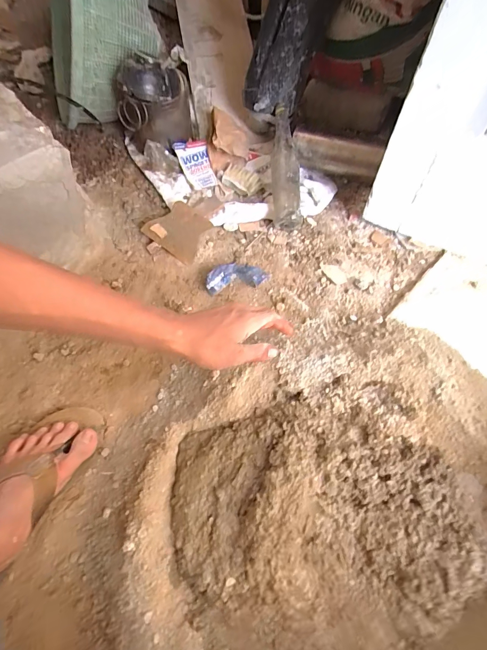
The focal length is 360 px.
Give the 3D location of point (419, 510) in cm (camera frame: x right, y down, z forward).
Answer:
(24.8, 26.1, 51.0)

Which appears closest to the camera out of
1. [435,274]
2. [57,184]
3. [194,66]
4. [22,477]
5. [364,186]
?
[22,477]

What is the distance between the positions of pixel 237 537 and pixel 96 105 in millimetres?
922

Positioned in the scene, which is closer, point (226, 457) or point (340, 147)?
point (226, 457)

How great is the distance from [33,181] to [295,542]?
0.62 meters

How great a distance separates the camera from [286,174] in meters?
0.74

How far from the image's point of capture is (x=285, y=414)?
22.10 inches

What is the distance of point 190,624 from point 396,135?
0.76 m

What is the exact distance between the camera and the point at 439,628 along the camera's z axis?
0.44 m

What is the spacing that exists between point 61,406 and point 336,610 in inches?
20.03

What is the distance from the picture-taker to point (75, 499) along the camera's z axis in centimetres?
54.9

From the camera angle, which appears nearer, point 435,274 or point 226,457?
point 226,457

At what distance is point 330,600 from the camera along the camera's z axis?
474mm

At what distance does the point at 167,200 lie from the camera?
2.668 feet

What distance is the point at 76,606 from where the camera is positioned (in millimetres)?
489

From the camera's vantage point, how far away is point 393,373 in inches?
21.88

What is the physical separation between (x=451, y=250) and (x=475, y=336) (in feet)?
0.60

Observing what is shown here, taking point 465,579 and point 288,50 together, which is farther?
point 288,50

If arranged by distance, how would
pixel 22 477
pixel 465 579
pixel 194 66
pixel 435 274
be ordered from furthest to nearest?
pixel 194 66 → pixel 435 274 → pixel 22 477 → pixel 465 579

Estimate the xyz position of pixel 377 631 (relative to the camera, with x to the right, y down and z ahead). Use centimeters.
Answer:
(17.0, 38.8, 46.0)

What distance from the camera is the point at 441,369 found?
57.1 centimetres

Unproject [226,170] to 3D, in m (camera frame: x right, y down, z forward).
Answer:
(-0.039, -0.349, 0.820)

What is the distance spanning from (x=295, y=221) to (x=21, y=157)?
1.560ft
